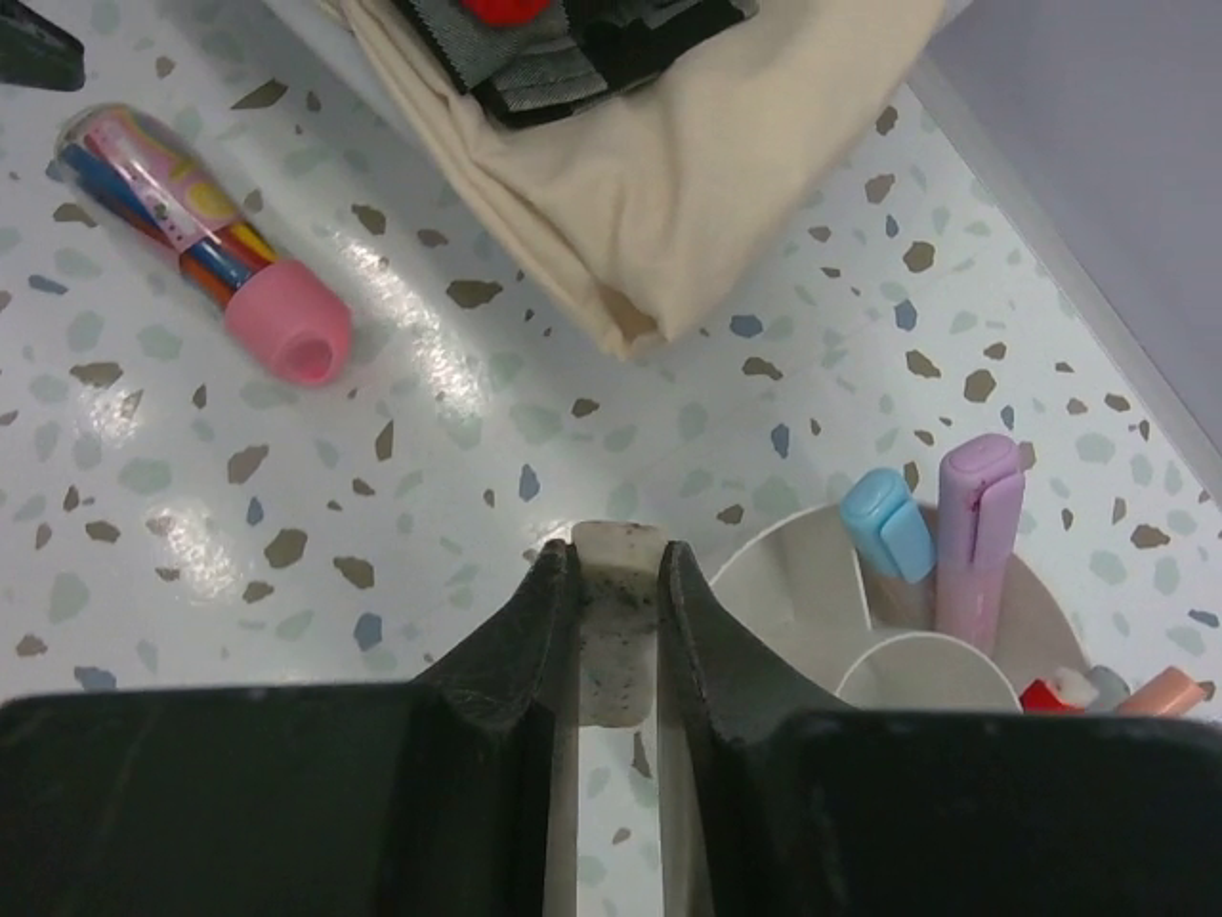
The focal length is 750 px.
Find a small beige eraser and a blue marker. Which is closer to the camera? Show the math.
Small beige eraser: at (615, 631), depth ≈ 14.4 cm
Blue marker: at (888, 524), depth ≈ 22.7 cm
Depths: 14.4 < 22.7
Closer to the camera: small beige eraser
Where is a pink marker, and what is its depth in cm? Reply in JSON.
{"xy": [978, 516], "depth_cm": 21.8}
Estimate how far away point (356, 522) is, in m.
0.322
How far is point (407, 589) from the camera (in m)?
0.320
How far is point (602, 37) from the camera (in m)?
0.254
